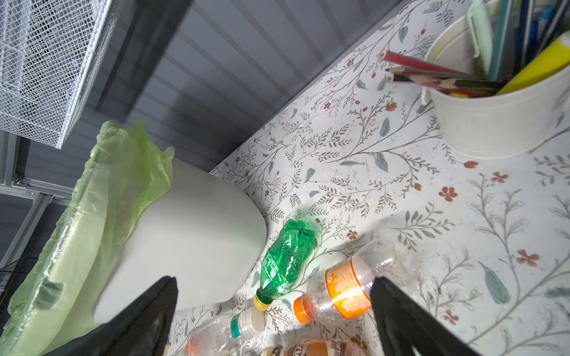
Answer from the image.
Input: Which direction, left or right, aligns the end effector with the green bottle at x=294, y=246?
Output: Right
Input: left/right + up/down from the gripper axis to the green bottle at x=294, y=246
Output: 3.3 centimetres right, 14.8 centimetres down
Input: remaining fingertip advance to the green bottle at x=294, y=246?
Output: 16.8 centimetres
